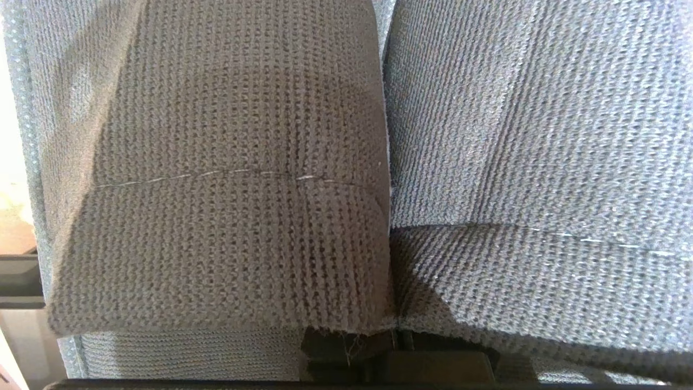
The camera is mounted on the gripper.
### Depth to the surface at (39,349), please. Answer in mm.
277 mm from the camera.

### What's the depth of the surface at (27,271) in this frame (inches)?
11.6 in, roughly.

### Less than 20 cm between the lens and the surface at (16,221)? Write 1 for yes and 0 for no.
0

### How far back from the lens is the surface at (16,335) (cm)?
Close to 26.9 cm.

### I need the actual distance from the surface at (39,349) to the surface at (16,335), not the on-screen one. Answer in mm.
Roughly 20 mm in a straight line.

